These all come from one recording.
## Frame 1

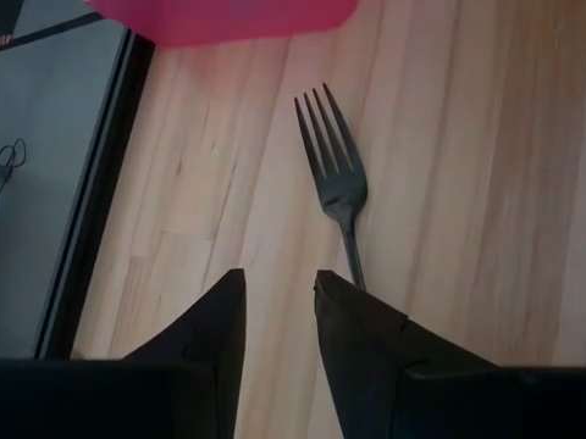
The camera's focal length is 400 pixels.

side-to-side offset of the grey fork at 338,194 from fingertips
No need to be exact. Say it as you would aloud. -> right: thirty-two millimetres
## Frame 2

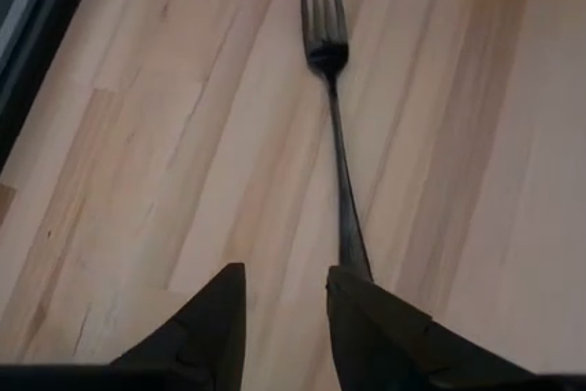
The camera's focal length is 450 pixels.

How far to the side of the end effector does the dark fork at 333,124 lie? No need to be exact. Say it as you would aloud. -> right: thirty-three millimetres
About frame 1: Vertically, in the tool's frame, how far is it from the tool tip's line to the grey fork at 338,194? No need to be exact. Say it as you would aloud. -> up: two millimetres
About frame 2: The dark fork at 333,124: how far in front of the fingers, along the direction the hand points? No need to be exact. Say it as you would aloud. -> one hundred fifty-four millimetres
